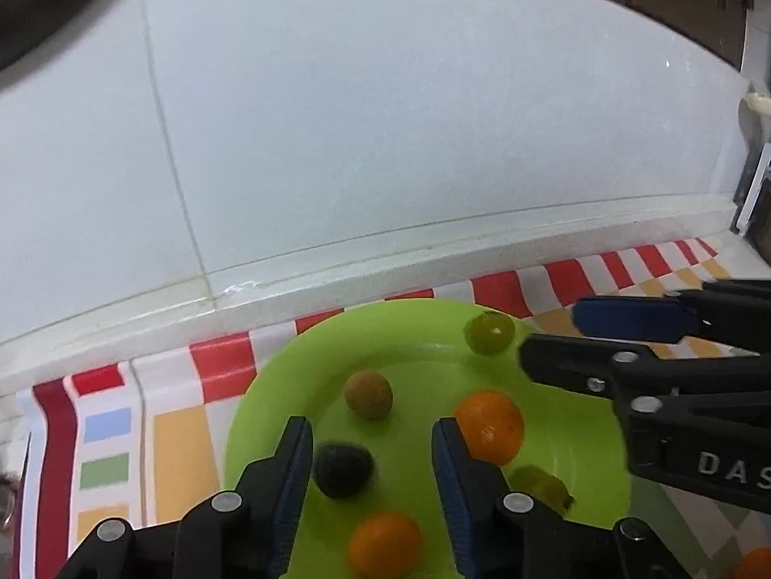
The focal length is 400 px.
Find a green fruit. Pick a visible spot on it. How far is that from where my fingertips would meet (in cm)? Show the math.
Where the fingertips would meet: at (371, 431), depth: about 13.1 cm
Green fruit: at (488, 333), depth: about 23.4 cm
Ahead = object depth - fingertip depth = 23.4 - 13.1 = 10.3 cm
Right of the fingertips: about 7.1 cm
Down from the fingertips: about -3.1 cm
Total distance = sqrt(ahead^2 + right^2 + down^2) = sqrt(10.3^2 + 7.1^2 + (-3.1)^2) = 12.9 cm
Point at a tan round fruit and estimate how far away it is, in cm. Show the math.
Location: (368, 395)
Edges: (356, 373), (382, 419)
Span in the image = sqrt((382 - 356)^2 + (419 - 373)^2) = 53 px
Actual span: about 3.0 cm
Distance = focal length * actual span / span in the image = 400 * 3.0 / 53 = 22.6 cm
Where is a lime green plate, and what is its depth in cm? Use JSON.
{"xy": [591, 458], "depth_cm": 18.8}
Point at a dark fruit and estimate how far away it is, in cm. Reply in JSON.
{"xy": [345, 469], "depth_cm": 17.8}
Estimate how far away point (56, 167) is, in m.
0.153
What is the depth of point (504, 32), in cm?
18.8
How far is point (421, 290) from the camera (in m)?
0.288
